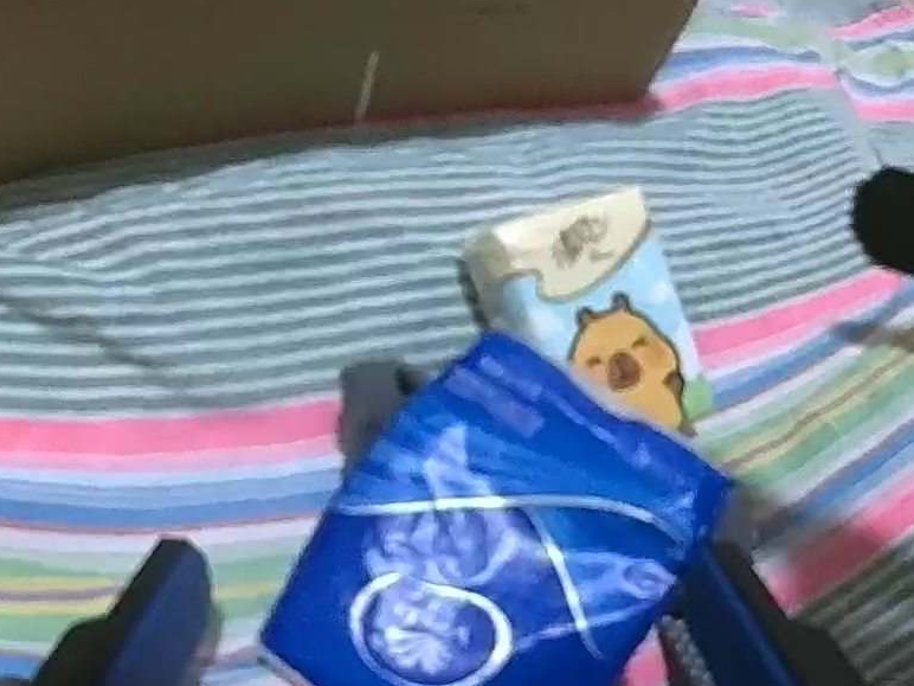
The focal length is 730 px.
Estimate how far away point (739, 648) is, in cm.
9.1
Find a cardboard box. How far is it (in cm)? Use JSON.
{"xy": [153, 50], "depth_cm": 15.5}
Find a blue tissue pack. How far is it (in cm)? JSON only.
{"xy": [476, 584], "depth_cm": 11.5}
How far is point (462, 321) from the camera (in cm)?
18.4
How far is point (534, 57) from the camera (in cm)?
20.9
